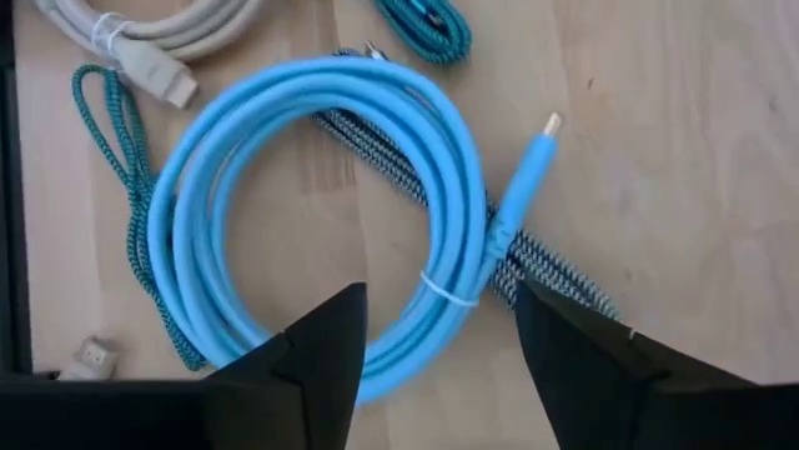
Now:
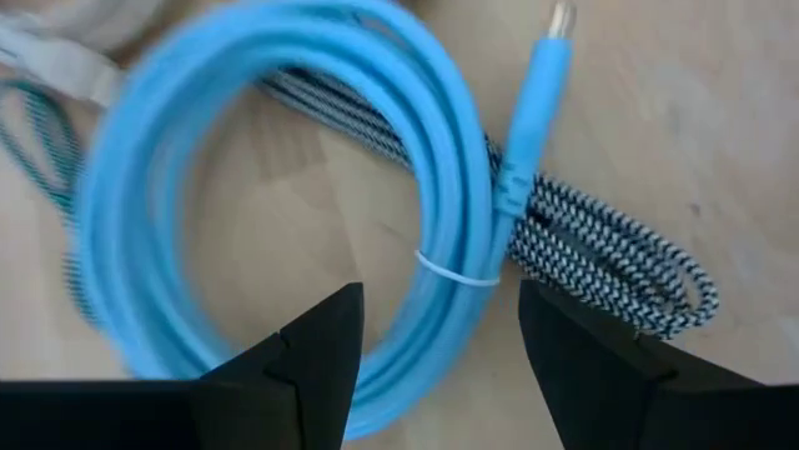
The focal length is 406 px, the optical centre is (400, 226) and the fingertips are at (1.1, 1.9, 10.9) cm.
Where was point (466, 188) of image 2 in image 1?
[466, 231]
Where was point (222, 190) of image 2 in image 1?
[267, 196]
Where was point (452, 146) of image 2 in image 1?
[461, 199]
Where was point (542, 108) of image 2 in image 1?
[530, 184]
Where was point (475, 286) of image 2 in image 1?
[460, 305]
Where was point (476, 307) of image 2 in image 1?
[458, 321]
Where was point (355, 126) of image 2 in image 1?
[384, 163]
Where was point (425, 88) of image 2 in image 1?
[446, 149]
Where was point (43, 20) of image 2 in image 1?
[138, 29]
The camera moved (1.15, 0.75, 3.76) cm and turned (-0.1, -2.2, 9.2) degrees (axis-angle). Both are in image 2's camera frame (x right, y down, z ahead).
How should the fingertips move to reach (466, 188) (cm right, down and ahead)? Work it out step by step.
Match in image 1: (466, 231)
Lens distortion: small
Without the rotation = (466, 231) rotated by (0.1, 2.2, -9.2) degrees = (482, 218)
Shift in y = 218 - 188 = 30 px
Pixels from centre = 218 - 226 = -8 px
Depth = (focal length * move down - pixels from centre * move ahead) / shift = (406 * 0.75 - (-8) * 3.76) / 30 = (304.5 - (-30.08)) / 30 = 334.58 / 30 = 11.2 cm
Right of the camera = (x - centre x) * depth / focal length = (466 - 400) * 11.2 / 406 = 1.8 cm
Down from the camera = (y - centre y) * depth / focal length = (188 - 226) * 11.2 / 406 = -1.0 cm
From the fingertips = (right, down, depth) - fingertips = (1.8, -1.0, 11.2) - (1.1, 1.9, 10.9) = (0.7, -2.9, 0.3) cm
Between the fingers? no
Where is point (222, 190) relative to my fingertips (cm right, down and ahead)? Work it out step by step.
Match in image 1: (267, 196)
Lens distortion: small
Without the rotation = (267, 196) rotated by (0.1, 2.2, -9.2) degrees = (281, 216)
Shift in x = 281 - 222 = 59 px
Pixels from centre = 281 - 400 = -119 px
Depth = (focal length * move right - pixels from centre * move ahead) / shift = (406 * 1.15 - (-119) * 3.76) / 59 = (466.9 - (-447.44)) / 59 = 914.34 / 59 = 15.5 cm
Right of the camera = (x - centre x) * depth / focal length = (222 - 400) * 15.5 / 406 = -6.8 cm
Down from the camera = (y - centre y) * depth / focal length = (190 - 226) * 15.5 / 406 = -1.4 cm
From the fingertips = (right, down, depth) - fingertips = (-6.8, -1.4, 15.5) - (1.1, 1.9, 10.9) = (-7.9, -3.3, 4.6) cm
Between the fingers? no
